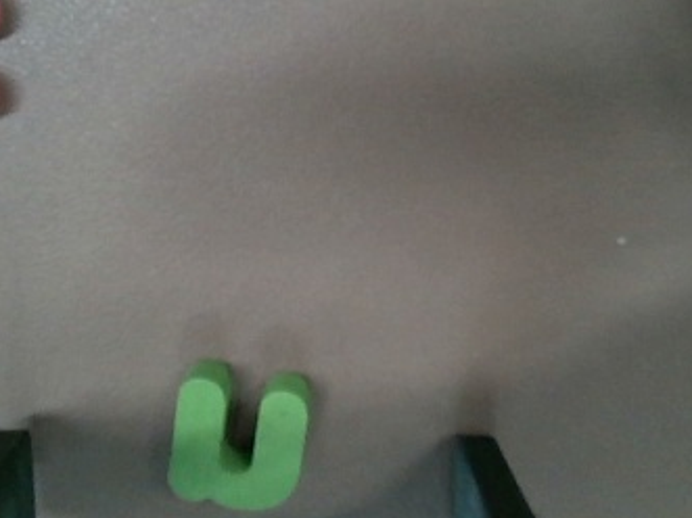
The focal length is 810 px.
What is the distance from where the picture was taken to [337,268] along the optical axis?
14.3cm

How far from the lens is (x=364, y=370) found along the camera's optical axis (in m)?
0.148

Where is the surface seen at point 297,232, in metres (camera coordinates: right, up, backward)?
(-0.008, 0.005, -0.141)

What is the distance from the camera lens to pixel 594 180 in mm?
137

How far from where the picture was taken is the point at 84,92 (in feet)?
0.443

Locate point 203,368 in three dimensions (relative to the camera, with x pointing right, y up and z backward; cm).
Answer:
(-2.6, -1.9, -14.7)

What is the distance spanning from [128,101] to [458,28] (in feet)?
0.187

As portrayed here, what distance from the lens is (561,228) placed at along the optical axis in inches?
5.51

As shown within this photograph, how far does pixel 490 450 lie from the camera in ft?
0.483

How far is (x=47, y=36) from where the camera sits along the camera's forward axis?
132 mm

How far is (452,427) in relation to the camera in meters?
0.151

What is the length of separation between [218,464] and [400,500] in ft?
0.114

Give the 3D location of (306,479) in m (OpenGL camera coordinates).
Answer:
(-0.008, -0.041, -0.155)

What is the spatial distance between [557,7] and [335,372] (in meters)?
0.074

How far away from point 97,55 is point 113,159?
0.060 feet

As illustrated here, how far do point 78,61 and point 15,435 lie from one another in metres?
0.069

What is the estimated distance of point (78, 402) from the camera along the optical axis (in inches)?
5.98

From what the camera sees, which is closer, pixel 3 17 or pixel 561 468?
pixel 3 17

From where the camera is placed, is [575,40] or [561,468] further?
[561,468]
